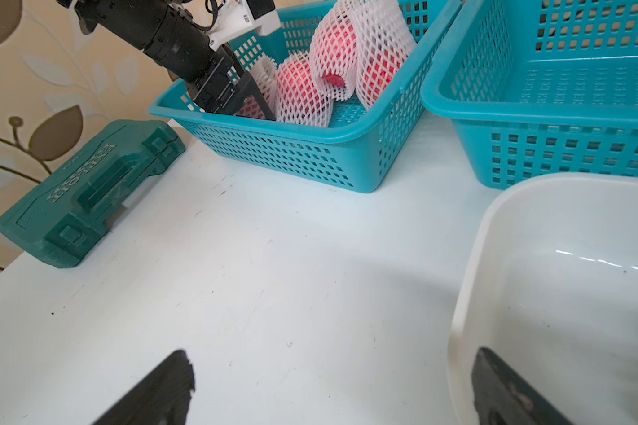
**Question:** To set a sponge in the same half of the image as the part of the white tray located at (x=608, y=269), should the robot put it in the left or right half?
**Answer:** Right.

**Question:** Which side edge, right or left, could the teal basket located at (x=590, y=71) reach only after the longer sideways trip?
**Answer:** Left.

